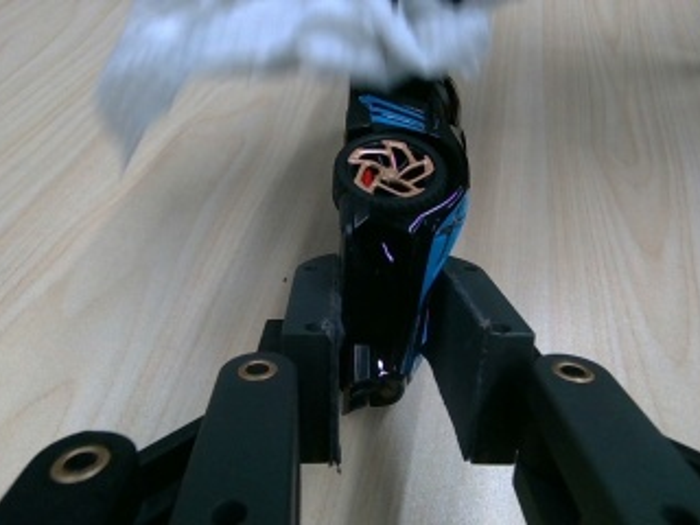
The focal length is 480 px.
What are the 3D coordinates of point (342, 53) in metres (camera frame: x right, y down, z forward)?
(-0.002, -0.042, 0.095)

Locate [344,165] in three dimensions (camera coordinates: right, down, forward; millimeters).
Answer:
(-1, -16, 77)

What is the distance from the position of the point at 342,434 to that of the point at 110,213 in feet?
0.37

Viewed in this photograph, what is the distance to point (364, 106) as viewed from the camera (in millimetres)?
86

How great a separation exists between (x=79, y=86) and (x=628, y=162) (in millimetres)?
247

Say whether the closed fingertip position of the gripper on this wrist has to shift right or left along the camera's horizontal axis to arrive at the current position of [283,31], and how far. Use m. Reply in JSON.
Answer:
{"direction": "left", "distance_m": 0.021}

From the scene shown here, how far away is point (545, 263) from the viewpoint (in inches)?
6.48

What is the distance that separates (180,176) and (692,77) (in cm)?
26.2

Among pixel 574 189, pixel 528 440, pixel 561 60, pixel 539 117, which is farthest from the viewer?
pixel 561 60

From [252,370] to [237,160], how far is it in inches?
5.39

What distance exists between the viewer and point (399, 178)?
2.97 inches

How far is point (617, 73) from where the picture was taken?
0.813 feet

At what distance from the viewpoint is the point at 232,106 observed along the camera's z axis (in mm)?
212

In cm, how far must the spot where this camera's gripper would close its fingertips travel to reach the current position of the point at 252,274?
5.7

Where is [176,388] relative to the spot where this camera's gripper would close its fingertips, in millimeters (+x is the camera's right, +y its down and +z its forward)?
(-56, 27, 16)

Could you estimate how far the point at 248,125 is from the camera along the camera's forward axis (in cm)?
20.4

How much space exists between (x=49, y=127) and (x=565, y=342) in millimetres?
215

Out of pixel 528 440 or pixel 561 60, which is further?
pixel 561 60

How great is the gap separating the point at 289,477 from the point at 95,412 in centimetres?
9.8

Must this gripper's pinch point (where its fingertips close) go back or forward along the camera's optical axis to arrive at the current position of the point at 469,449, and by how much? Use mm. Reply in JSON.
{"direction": "back", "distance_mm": 34}

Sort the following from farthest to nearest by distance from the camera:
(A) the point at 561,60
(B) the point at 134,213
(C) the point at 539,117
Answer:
1. (A) the point at 561,60
2. (C) the point at 539,117
3. (B) the point at 134,213

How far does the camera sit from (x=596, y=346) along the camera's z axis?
145 mm

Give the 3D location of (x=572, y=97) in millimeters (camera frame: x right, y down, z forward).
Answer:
(108, -80, 232)

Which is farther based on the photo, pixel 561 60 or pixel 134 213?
pixel 561 60

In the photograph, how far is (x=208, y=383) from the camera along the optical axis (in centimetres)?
13.1

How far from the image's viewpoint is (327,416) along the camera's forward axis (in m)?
0.07

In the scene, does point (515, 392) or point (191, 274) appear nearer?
point (515, 392)
